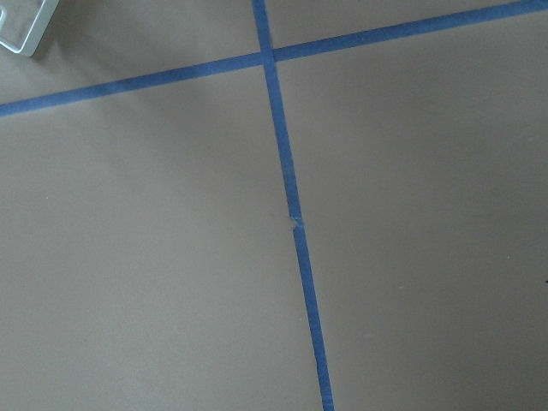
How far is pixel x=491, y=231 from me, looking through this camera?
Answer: ~31.9 cm
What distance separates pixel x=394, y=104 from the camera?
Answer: ~30.7 cm
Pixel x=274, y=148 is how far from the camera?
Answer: ~32.0 cm
